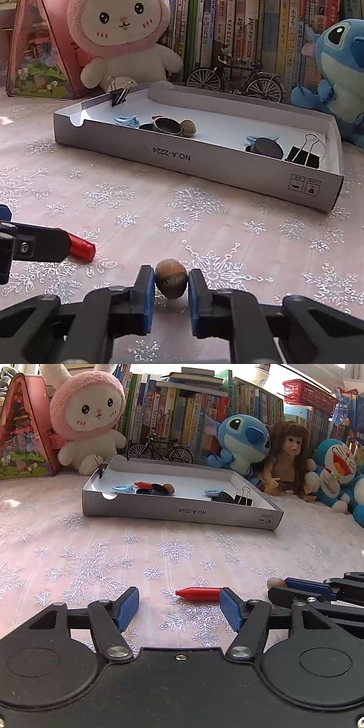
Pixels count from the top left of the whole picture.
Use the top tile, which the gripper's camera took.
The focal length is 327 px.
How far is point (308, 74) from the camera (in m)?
0.527
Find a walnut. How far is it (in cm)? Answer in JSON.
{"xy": [171, 279], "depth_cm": 13.2}
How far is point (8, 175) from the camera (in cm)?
29.1
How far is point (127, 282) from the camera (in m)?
0.184
